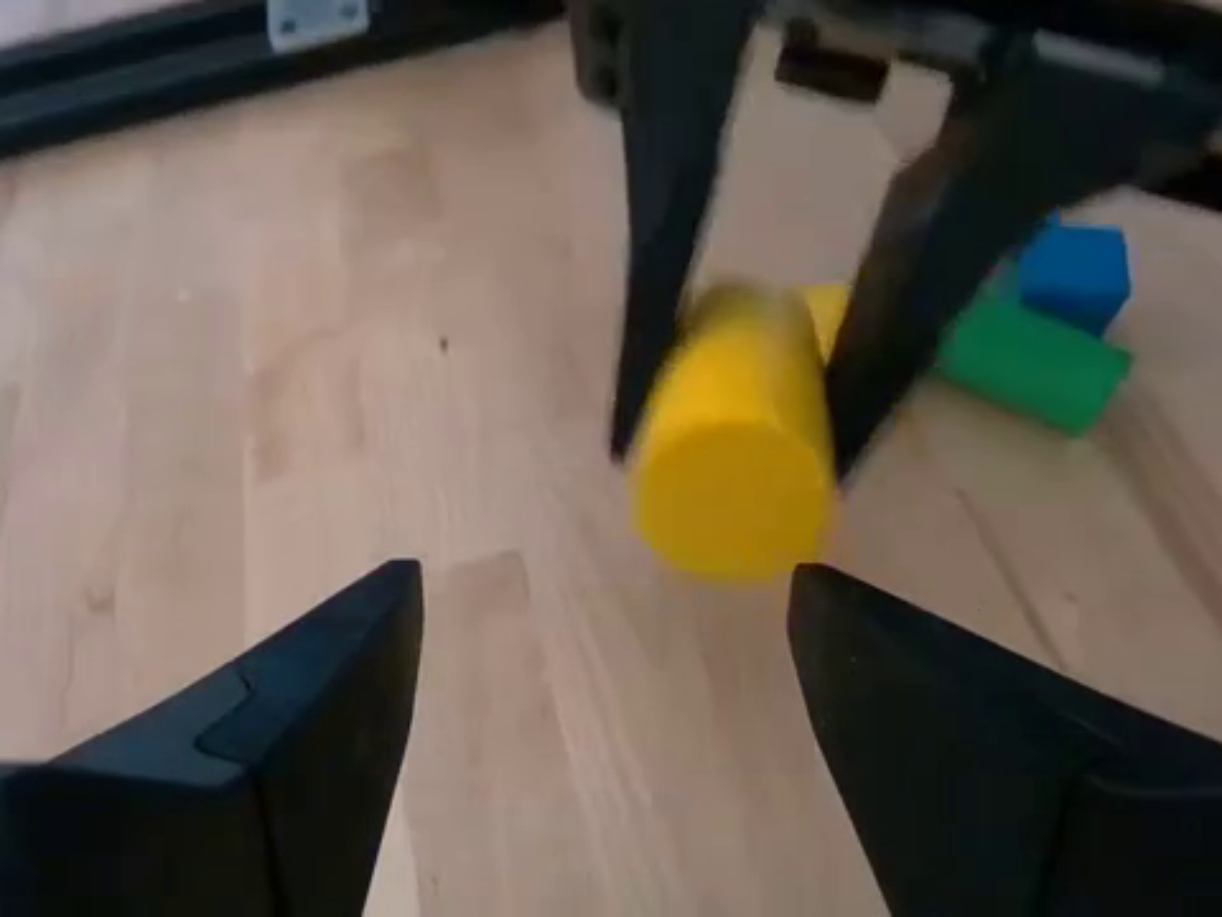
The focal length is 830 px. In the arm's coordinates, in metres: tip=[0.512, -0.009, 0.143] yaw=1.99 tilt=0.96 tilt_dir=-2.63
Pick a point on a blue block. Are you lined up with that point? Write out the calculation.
Blue block: pixel (1075, 258)
Spot straight below the gripper: (647, 826)
Offset right in the picture ~ 0.149 m
Offset up in the picture ~ 0.155 m
Picture right, in the arm's axes = (cos(yaw), sin(yaw)) = (cos(1.99), sin(1.99)) = (-0.407, 0.913)
Picture up, in the arm's axes = (-sin(yaw), cos(yaw)) = (-0.913, -0.407)
Move = offset right * picture right + offset up * picture up = 0.149 * (-0.407, 0.913) + 0.155 * (-0.913, -0.407) = (-0.202, 0.073) m
New position = tip + move = (0.512, -0.009) + (-0.202, 0.073) = (0.310, 0.064) m
Distance to move = sqrt((-0.202)**2 + 0.073**2) = 0.215 m
Lined up (within 0.02 m)? 0.215 >= 0.02, so no
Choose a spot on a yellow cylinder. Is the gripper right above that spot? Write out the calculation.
Yellow cylinder: pixel (737, 457)
Spot straight below the gripper: (647, 826)
Offset right in the picture ~ 0.018 m
Offset up in the picture ~ 0.019 m
Picture right, in the arm's axes = (cos(yaw), sin(yaw)) = (cos(1.99), sin(1.99)) = (-0.407, 0.913)
Picture up, in the arm's axes = (-sin(yaw), cos(yaw)) = (-0.913, -0.407)
Move = offset right * picture right + offset up * picture up = 0.018 * (-0.407, 0.913) + 0.019 * (-0.913, -0.407) = (-0.025, 0.009) m
New position = tip + move = (0.512, -0.009) + (-0.025, 0.009) = (0.487, 0.000) m
Distance to move = sqrt((-0.025)**2 + 0.009**2) = 0.027 m
Lined up (within 0.02 m)? 0.027 >= 0.02, so no
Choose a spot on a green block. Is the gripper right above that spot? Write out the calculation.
Green block: pixel (1019, 357)
Spot straight below the gripper: (647, 826)
Offset right in the picture ~ 0.126 m
Offset up in the picture ~ 0.125 m
Picture right, in the arm's axes = (cos(yaw), sin(yaw)) = (cos(1.99), sin(1.99)) = (-0.407, 0.913)
Picture up, in the arm's axes = (-sin(yaw), cos(yaw)) = (-0.913, -0.407)
Move = offset right * picture right + offset up * picture up = 0.126 * (-0.407, 0.913) + 0.125 * (-0.913, -0.407) = (-0.165, 0.064) m
New position = tip + move = (0.512, -0.009) + (-0.165, 0.064) = (0.347, 0.055) m
Distance to move = sqrt((-0.165)**2 + 0.064**2) = 0.177 m
Lined up (within 0.02 m)? 0.177 >= 0.02, so no
